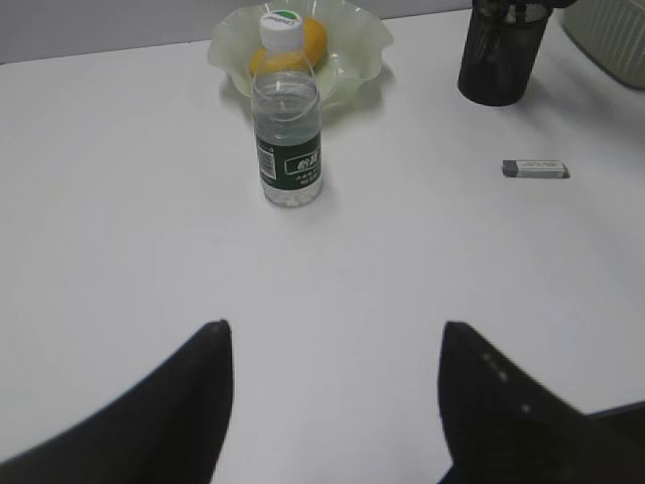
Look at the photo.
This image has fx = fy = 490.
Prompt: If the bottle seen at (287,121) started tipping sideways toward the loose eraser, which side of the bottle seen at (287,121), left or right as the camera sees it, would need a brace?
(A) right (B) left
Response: A

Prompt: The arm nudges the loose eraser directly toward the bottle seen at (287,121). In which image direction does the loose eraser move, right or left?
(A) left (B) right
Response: A

